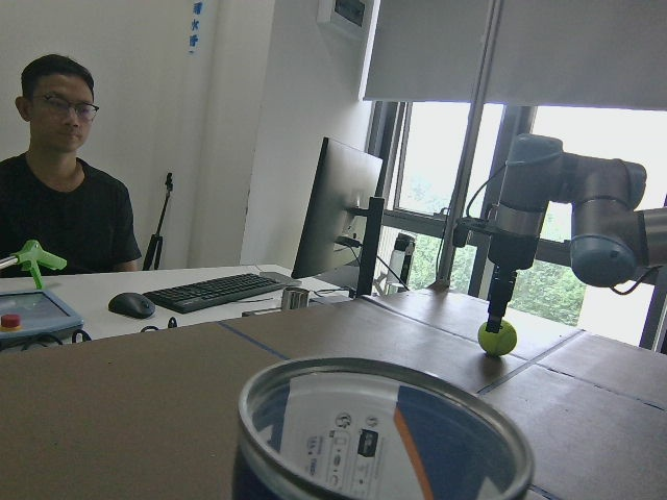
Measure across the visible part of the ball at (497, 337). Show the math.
Actual size ≈ 6.4 cm
Opposite edges: (479, 340), (516, 336)
Apparent size = √((516 − 479)² + (340 − 336)²) = 37 px
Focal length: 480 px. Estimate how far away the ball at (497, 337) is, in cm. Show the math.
Distance = focal length × actual size / apparent size = 480 × 6.4 / 37 = 83.0 cm
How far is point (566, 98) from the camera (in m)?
2.245
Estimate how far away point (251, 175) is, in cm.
243.3
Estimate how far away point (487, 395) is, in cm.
69.2
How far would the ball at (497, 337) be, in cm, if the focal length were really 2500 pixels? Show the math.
Distance = focal length × actual size / apparent size = 2500 × 6.4 / 37 = 432.4 cm
